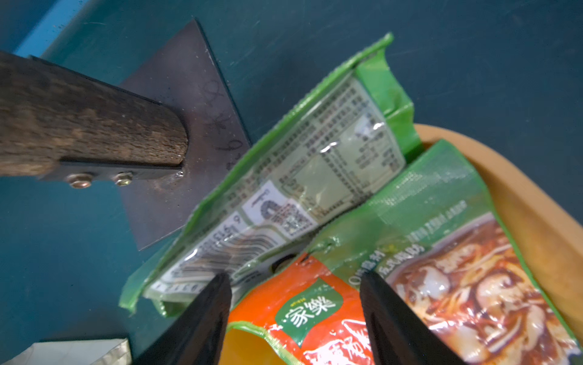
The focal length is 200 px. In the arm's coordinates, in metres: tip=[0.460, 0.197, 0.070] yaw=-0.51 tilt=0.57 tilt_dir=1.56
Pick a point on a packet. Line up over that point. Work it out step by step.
Packet: at (240, 236)
Going straight down, the gripper lands at: (294, 285)
Gap right in the picture ≈ -0.016 m
Gap up in the picture ≈ 0.027 m
Picture right, in the arm's axes = (cos(yaw), sin(yaw)) = (cos(-0.51), sin(-0.51)) = (0.873, -0.488)
Picture up, in the arm's axes = (-sin(yaw), cos(yaw)) = (0.488, 0.873)
Move = gap right × picture right + gap up × picture up = -0.016 × (0.873, -0.488) + 0.027 × (0.488, 0.873) = (-0.001, 0.031) m
Target = tip + move = (0.460, 0.197) + (-0.001, 0.031) = (0.459, 0.228) m
Distance to move = √((-0.001)² + 0.031²) = 0.031 m
Lined up already (within 0.02 m)? 0.031 ≥ 0.02, so no
